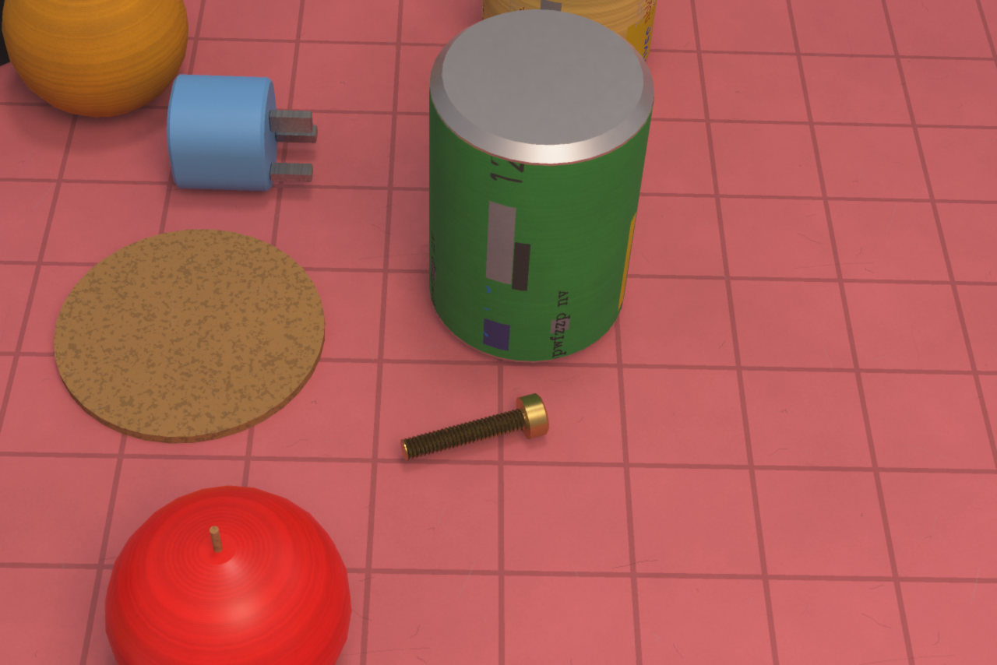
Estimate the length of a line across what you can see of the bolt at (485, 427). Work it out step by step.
Real span ≈ 5.2 cm
Opposite edges: (401, 448), (546, 412)
Span in the image = √((546 − 401)² + (448 − 412)²) = 149 px
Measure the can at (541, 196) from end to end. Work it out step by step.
Real span ≈ 12.6 cm
Opposite edges: (541, 9), (541, 361)
Span in the image = 361 − 9 = 352 px
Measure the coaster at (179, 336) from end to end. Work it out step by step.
Real span ≈ 9.8 cm
Opposite edges: (54, 336), (324, 336)
Span in the image = 324 − 54 = 270 px
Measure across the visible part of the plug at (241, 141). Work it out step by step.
Real span ≈ 4.4 cm
Opposite edges: (240, 189), (243, 76)
Span in the image = √((243 − 240)² + (189 − 76)²) = 113 px
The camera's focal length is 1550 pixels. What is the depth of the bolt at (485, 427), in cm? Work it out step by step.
Depth = focal length × real span / span in the image = 1550 × 5.2 / 149 = 54.1 cm
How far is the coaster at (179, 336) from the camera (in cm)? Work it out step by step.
Depth = focal length × real span / span in the image = 1550 × 9.8 / 270 = 56.3 cm
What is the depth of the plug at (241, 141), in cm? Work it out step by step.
Depth = focal length × real span / span in the image = 1550 × 4.4 / 113 = 60.4 cm
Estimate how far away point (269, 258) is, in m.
0.595
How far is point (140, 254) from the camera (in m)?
0.594
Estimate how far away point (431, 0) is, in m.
0.701
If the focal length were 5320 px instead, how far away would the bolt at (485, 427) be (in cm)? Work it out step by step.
Depth = focal length × real span / span in the image = 5320 × 5.2 / 149 = 185.7 cm
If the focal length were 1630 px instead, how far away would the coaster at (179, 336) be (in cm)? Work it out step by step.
Depth = focal length × real span / span in the image = 1630 × 9.8 / 270 = 59.2 cm
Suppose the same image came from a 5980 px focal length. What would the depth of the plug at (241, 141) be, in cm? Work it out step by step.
Depth = focal length × real span / span in the image = 5980 × 4.4 / 113 = 232.8 cm
